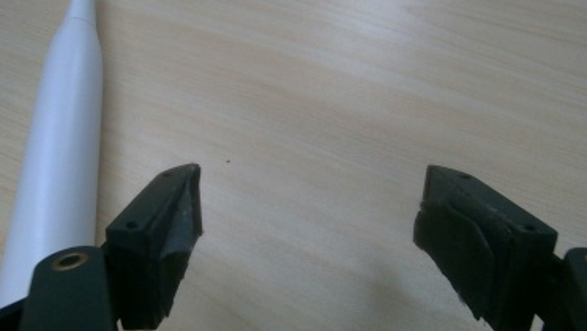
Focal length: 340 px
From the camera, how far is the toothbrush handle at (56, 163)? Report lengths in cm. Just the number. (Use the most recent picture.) 12.4
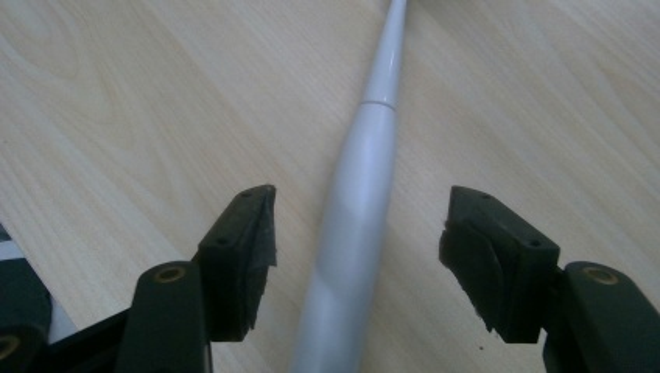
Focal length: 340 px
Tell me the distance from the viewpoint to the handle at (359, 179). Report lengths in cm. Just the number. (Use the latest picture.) 13.0
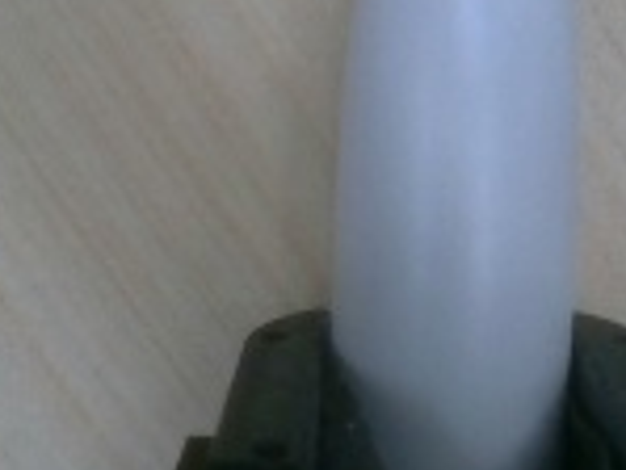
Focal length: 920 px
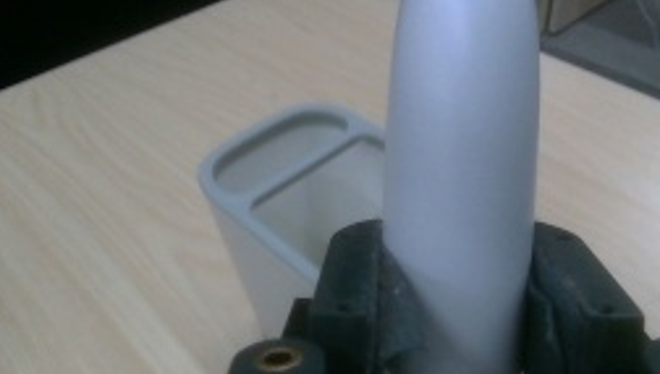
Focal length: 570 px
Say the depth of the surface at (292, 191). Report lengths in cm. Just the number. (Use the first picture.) 14.3
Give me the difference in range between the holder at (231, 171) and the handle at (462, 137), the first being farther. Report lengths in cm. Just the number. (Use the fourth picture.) 17.4
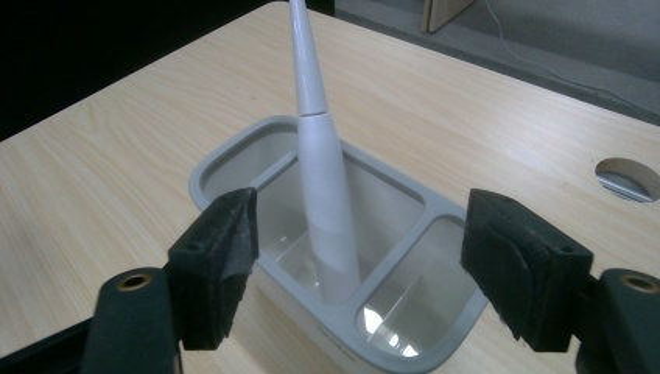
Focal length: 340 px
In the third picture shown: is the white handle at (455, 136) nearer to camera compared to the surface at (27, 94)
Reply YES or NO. YES
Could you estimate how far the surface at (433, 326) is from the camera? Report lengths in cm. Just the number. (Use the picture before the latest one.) 8.6
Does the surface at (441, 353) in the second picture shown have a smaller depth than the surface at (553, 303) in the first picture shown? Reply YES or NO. NO
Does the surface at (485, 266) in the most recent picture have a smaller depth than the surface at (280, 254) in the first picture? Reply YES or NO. YES
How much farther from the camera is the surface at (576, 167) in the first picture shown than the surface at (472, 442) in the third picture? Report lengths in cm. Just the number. 6.6
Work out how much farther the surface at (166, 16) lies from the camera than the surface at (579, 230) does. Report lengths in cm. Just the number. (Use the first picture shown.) 5.9
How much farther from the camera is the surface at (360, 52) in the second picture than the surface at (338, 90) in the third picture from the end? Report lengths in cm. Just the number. 5.3
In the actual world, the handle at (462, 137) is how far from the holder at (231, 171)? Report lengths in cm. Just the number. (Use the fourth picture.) 18.4
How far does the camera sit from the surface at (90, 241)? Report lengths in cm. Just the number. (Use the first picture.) 12.2
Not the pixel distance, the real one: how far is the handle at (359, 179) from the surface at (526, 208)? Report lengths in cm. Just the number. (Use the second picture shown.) 8.1
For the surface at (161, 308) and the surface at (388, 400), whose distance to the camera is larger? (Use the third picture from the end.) surface at (161, 308)
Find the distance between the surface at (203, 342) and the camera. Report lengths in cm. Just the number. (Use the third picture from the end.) 11.5
